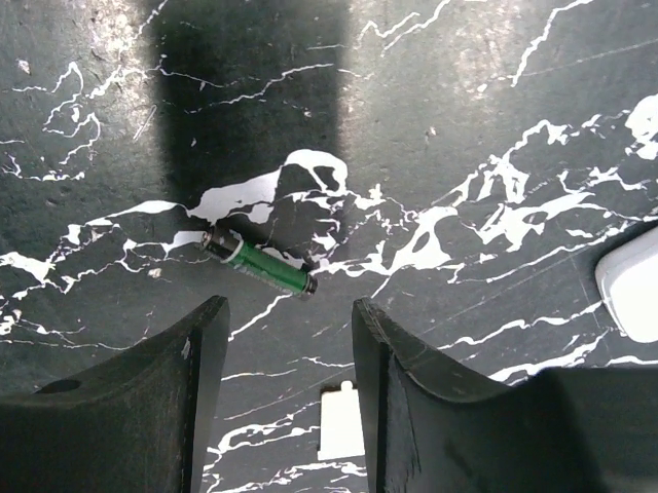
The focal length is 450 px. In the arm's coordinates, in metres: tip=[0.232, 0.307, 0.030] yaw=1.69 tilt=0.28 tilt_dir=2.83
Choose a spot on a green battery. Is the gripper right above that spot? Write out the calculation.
Green battery: at (224, 245)
Where the gripper would land: (285, 288)
Offset right in the picture ≈ -0.019 m
Offset up in the picture ≈ 0.018 m
Picture right, in the arm's axes = (cos(yaw), sin(yaw)) = (cos(1.69), sin(1.69)) = (-0.119, 0.993)
Picture up, in the arm's axes = (-sin(yaw), cos(yaw)) = (-0.993, -0.119)
Move = offset right · picture right + offset up · picture up = -0.019 · (-0.119, 0.993) + 0.018 · (-0.993, -0.119) = (-0.016, -0.021) m
New position = tip + move = (0.232, 0.307) + (-0.016, -0.021) = (0.216, 0.286) m
Length of the move = √((-0.016)² + (-0.021)²) = 0.026 m
Lined up (within 0.02 m)? 0.026 ≥ 0.02, so no
